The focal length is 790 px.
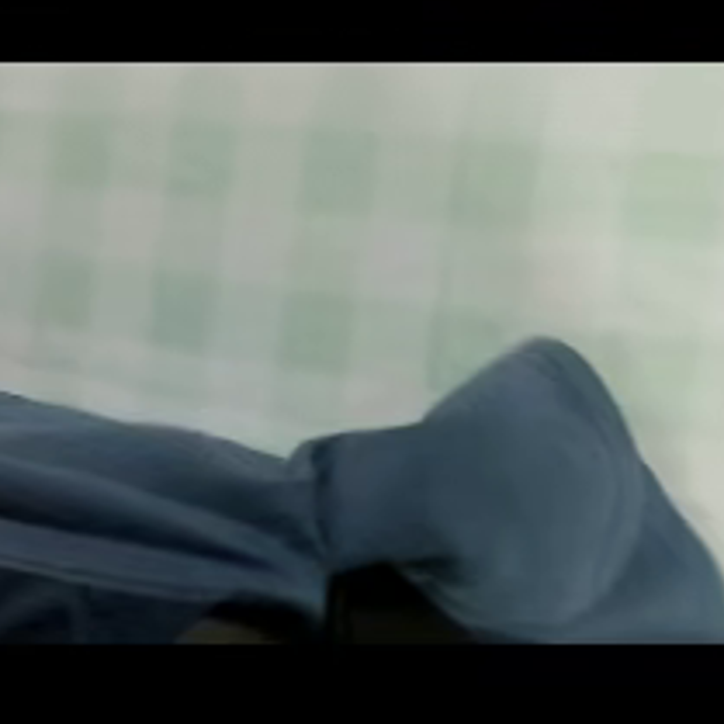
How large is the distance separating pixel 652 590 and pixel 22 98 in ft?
1.401

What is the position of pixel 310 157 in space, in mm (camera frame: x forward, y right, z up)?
(409, -27, 104)

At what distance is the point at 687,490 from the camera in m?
0.347

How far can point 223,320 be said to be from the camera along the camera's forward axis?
419 mm

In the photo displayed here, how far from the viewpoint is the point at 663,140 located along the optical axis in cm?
36.0

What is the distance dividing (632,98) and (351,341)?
0.547 ft

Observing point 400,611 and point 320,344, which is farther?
point 320,344

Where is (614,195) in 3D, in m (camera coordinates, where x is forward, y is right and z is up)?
(0.365, 0.112, 0.074)

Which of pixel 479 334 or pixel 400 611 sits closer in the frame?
pixel 400 611

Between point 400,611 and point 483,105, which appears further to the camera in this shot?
point 483,105

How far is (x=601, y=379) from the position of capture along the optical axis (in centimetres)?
36.1

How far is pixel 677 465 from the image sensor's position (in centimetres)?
34.9

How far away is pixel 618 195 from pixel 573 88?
0.177 feet

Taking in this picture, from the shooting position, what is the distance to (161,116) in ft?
1.430

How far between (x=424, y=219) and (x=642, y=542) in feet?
0.583

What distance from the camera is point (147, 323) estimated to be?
43.5cm

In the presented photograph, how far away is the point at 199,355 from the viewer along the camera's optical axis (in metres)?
0.422

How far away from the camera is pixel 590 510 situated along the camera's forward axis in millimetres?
346

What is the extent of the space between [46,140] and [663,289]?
34.3 centimetres

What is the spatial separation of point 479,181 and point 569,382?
10.4cm

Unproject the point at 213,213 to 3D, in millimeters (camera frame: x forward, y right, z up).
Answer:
(424, -80, 80)
